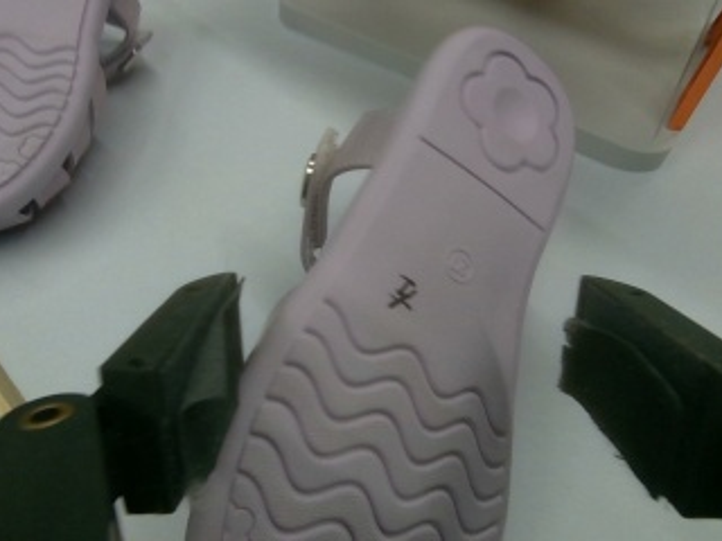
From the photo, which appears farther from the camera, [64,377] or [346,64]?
[346,64]

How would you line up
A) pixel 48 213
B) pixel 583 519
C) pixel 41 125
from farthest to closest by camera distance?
pixel 48 213 → pixel 41 125 → pixel 583 519

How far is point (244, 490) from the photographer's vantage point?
76 mm

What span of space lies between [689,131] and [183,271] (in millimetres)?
273

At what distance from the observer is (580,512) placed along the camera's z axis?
0.483ft

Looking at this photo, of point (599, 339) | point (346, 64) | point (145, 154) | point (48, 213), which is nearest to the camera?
point (599, 339)

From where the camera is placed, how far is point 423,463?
84 mm

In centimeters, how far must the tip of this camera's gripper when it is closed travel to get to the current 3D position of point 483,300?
2.0

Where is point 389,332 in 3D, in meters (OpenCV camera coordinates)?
(0.005, 0.011, 0.084)

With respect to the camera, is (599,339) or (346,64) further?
(346,64)

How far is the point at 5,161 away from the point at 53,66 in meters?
0.042

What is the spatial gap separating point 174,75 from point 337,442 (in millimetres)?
244

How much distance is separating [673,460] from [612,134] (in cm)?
21.3

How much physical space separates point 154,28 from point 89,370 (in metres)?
0.220

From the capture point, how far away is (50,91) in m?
0.176

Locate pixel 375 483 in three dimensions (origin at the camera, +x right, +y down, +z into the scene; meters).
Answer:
(0.002, 0.035, 0.081)

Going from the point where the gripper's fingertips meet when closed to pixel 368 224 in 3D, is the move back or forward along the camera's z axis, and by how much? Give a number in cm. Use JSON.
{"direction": "back", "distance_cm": 2.5}

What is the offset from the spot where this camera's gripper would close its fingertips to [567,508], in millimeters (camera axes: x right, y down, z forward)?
(54, 66, 36)

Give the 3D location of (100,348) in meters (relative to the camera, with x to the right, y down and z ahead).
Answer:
(-0.088, 0.026, 0.165)

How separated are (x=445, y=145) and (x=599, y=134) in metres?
0.184

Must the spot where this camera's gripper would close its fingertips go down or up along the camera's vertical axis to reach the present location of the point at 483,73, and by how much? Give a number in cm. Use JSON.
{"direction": "up", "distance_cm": 4.6}

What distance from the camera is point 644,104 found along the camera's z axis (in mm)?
265

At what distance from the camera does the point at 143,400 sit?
6.3 cm

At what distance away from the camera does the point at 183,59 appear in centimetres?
27.0

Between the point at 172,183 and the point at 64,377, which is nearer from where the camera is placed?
the point at 64,377

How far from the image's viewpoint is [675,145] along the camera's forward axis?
26.0 centimetres

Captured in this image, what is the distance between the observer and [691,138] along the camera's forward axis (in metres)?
0.265
